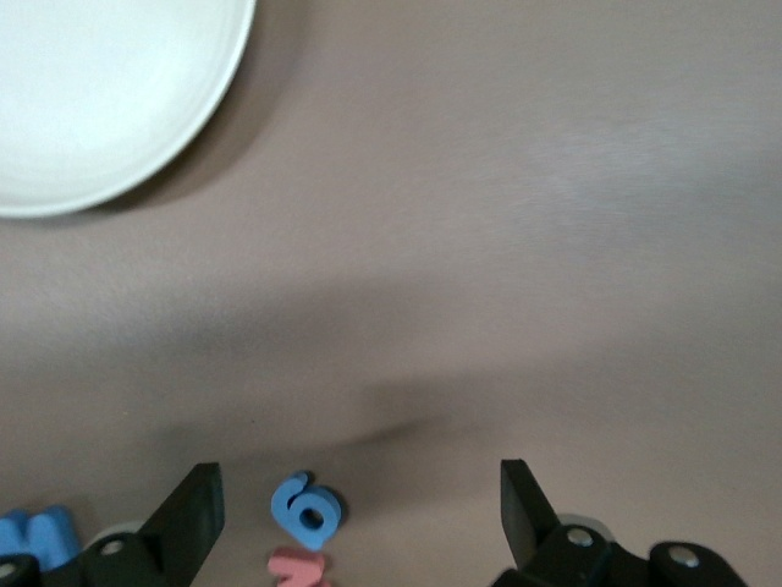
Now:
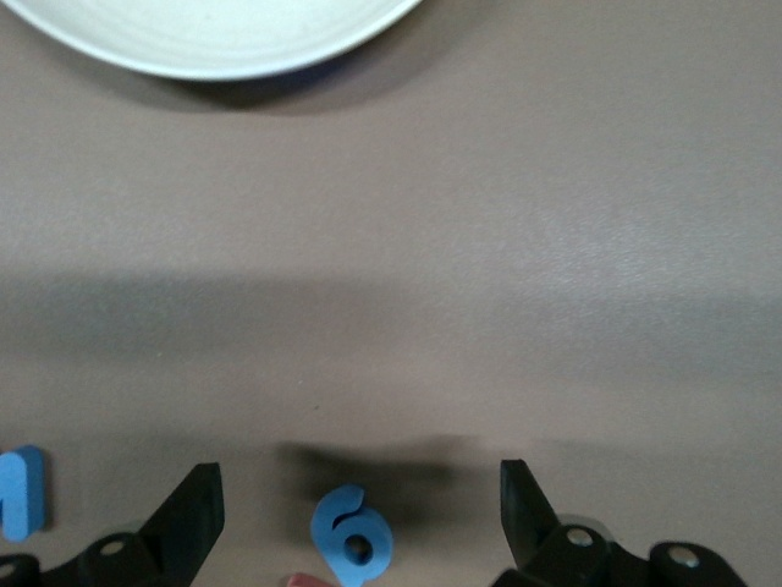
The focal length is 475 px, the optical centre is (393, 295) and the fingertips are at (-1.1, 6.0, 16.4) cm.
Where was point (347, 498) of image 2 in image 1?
[294, 483]
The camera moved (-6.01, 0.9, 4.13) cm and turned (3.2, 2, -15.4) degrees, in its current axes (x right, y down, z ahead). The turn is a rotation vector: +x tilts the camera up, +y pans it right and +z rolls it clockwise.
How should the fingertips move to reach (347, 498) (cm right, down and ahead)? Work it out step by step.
Match in image 1: (294, 483)
Lens distortion: small
Corrected for the turn = (294, 483) rotated by (-3.2, -2, 15.4) degrees = (223, 479)
Shift in x = 223 − 347 = -124 px
Pixels from centre = 223 − 393 = -170 px
Depth = (focal length × move right − pixels from centre × move ahead) ÷ shift = (475 × (-6.01) − (-170) × 4.13) ÷ (-124) = (-2854.75 − (-702.1)) ÷ (-124) = -2152.65 ÷ (-124) = 17.4 cm
Right of the camera = (x − centre x) × depth ÷ focal length = (347 − 393) × 17.4 ÷ 475 = -1.7 cm
Down from the camera = (y − centre y) × depth ÷ focal length = (498 − 295) × 17.4 ÷ 475 = 7.4 cm
From the fingertips = (right, down, depth) − fingertips = (-1.7, 7.4, 17.4) − (-1.1, 6.0, 16.4) = (-0.6, 1.4, 1.0) cm
Between the fingers? maybe
